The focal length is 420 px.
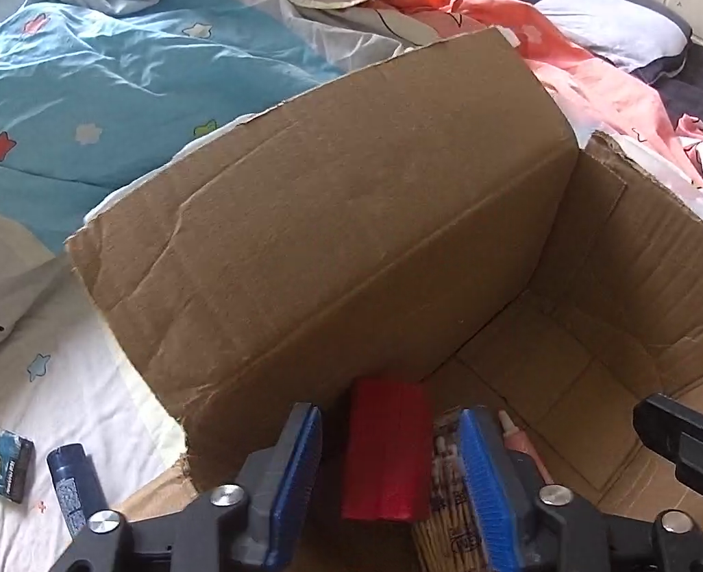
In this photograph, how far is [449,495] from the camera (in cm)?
23.5

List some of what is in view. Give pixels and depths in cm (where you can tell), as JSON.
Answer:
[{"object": "cardboard box", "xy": [337, 224], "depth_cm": 15.5}, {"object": "dark blue tube", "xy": [77, 485], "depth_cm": 25.2}, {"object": "red case", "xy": [386, 450], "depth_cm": 18.4}, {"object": "small blue packet", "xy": [9, 462]}, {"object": "bedsheet", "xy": [83, 382], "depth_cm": 32.6}]

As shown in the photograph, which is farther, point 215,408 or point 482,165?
point 482,165

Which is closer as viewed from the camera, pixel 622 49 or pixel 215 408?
pixel 215 408

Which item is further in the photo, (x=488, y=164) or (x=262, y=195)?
(x=488, y=164)

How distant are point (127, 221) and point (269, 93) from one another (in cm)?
33.7

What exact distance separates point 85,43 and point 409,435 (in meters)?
0.45

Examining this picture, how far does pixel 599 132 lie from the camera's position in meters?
0.19

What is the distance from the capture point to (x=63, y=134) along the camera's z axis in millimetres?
314

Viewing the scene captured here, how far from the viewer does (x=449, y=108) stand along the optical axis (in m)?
0.17

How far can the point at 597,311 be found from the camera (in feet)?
0.87

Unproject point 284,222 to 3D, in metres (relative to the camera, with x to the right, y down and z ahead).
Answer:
(-0.024, -0.023, 0.149)

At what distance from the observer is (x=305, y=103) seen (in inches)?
6.07

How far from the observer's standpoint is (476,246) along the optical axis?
194 mm

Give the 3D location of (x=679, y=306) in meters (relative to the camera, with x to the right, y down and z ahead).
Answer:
(0.196, 0.010, 0.197)

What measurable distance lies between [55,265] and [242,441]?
351 mm

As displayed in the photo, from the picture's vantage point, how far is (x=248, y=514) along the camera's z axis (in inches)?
2.91

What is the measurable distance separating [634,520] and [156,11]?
0.57 metres
